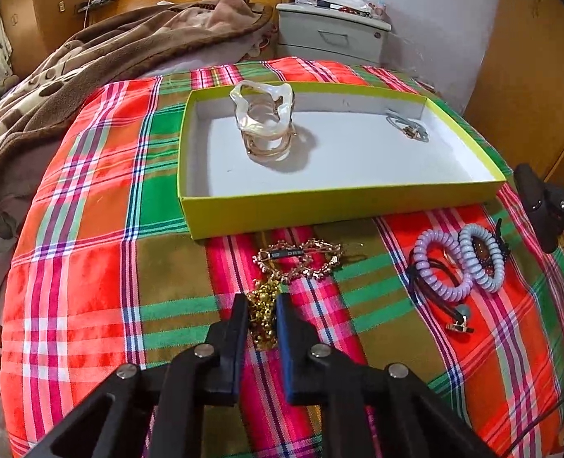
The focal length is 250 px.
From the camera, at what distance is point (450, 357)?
0.109m

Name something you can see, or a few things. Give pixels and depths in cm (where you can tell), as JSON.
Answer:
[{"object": "gold link bracelet", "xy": [306, 259]}, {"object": "grey cord bracelet", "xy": [408, 127]}, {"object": "clear bangle", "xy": [265, 116]}, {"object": "plaid cloth", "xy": [79, 240], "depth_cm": 13.2}, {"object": "yellow box", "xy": [339, 208], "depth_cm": 14.6}, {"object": "gold bead chain", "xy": [262, 315]}]

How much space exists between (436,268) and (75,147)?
13.39 inches

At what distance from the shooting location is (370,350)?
11.6 centimetres

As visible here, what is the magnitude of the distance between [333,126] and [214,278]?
0.180m

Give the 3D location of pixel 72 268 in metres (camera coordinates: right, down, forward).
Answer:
(-0.132, 0.025, 0.119)

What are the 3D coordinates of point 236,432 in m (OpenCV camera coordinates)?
(-0.018, 0.092, 0.086)

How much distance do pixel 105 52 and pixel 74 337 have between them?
3.261ft

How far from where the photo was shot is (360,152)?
0.206 metres

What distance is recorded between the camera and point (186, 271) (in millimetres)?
131

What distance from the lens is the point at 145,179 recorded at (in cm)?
17.0

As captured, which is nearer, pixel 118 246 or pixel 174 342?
pixel 174 342

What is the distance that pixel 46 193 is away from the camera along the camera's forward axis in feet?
0.511

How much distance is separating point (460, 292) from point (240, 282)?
135 millimetres

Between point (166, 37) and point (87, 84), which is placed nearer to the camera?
point (87, 84)

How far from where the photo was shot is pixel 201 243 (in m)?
0.144

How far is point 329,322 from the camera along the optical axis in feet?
0.406

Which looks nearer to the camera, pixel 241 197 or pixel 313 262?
pixel 241 197
